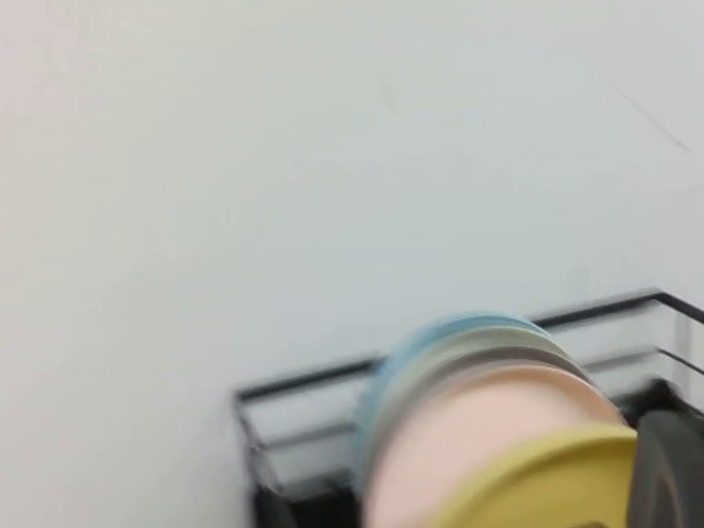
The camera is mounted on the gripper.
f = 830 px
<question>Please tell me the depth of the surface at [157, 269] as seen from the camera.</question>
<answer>57.9 cm.</answer>
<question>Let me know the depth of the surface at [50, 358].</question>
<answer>57.8 cm.</answer>
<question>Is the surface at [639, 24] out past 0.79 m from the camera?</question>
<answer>Nope.</answer>
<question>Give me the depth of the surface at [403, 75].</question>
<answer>58.4 cm.</answer>
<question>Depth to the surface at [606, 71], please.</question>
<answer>62.4 cm.</answer>
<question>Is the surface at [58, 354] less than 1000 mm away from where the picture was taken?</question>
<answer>Yep.</answer>
